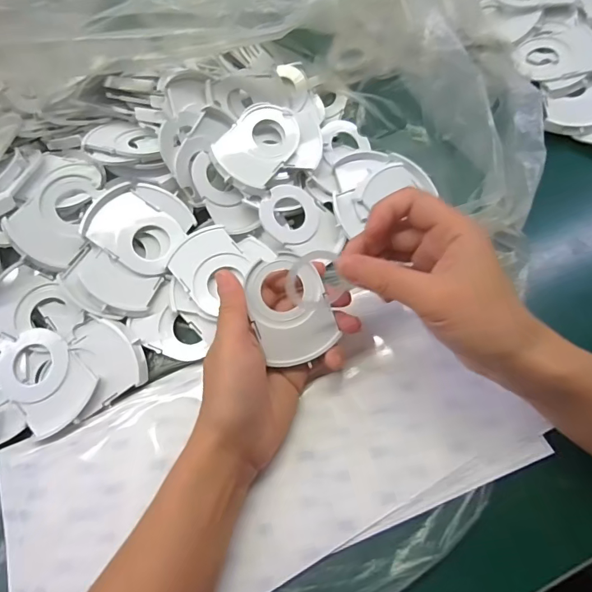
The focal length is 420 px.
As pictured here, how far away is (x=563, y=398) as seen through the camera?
0.818ft

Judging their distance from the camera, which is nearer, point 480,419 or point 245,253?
point 480,419

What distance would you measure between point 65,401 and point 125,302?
0.082 metres

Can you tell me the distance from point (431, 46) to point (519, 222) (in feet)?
0.561

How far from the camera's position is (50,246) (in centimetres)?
32.3

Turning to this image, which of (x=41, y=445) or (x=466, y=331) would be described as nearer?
(x=466, y=331)

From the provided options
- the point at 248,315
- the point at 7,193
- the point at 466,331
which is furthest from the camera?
the point at 7,193

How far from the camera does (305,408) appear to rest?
12.21 inches

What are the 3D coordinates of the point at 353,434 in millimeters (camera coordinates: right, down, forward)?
(39, 94, 307)

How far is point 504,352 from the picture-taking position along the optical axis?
0.239m

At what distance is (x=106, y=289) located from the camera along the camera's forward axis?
32.3 centimetres

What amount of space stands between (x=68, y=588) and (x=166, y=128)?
328mm

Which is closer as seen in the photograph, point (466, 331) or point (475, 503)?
point (466, 331)

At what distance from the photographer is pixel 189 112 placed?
35.0cm

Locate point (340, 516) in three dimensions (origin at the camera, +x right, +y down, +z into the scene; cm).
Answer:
(2.8, 13.8, 28.9)

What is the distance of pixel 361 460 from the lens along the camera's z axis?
0.990 feet

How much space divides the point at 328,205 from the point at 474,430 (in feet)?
0.676

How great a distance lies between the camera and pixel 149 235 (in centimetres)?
34.9

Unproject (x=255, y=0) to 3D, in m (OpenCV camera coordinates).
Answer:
(-0.033, -0.247, 0.328)

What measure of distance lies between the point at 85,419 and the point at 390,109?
39.2 cm

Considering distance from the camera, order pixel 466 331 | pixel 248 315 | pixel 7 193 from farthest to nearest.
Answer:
pixel 7 193 > pixel 248 315 > pixel 466 331

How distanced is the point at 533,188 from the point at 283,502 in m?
0.298

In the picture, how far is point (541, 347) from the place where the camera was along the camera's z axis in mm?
238
